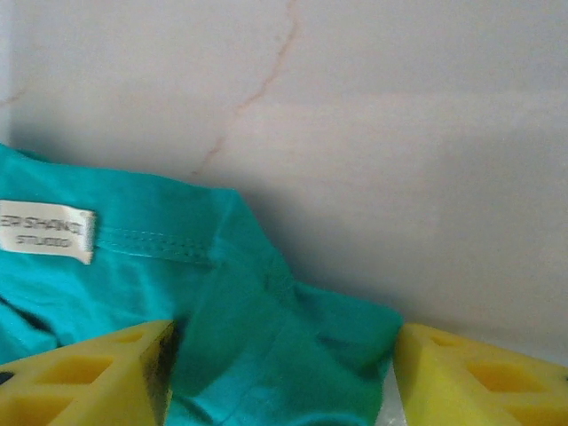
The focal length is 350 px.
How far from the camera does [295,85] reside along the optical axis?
0.105 meters

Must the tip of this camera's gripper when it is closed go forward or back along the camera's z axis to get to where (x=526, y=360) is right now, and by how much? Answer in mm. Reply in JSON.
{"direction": "back", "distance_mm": 24}

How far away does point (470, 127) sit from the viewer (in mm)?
84

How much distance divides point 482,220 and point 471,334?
0.097 ft

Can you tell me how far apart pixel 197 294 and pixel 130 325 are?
0.080 ft

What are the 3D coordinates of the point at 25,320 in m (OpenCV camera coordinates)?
(-0.099, 0.042, 0.133)

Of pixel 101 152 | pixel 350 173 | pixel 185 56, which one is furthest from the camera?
pixel 101 152

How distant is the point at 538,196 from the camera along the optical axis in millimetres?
79

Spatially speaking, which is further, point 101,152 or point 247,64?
point 101,152

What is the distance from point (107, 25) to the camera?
0.139 meters

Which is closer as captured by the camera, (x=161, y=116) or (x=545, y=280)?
(x=545, y=280)

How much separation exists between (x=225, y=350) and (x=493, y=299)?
68 millimetres

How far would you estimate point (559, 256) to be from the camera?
79 millimetres

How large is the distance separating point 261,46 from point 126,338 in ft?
0.298

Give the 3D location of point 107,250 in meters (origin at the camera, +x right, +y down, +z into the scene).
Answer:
(-0.051, 0.011, 0.101)

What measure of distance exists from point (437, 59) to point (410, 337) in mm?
69

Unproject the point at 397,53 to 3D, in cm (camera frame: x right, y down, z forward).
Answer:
(3.0, -4.2, 9.0)

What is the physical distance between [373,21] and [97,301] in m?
0.111

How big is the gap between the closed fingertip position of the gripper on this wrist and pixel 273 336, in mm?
7

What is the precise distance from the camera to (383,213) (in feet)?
0.316

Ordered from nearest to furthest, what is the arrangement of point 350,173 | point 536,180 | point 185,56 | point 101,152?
point 536,180, point 350,173, point 185,56, point 101,152

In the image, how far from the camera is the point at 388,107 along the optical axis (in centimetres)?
9.3

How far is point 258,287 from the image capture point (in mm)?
92

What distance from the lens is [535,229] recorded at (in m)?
0.080

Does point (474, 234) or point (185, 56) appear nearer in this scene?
point (474, 234)

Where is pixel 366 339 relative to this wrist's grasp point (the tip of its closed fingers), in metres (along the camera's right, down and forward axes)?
(0.020, -0.001, -0.006)

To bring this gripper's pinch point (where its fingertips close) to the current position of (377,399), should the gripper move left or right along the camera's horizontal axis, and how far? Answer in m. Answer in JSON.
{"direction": "right", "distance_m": 0.023}
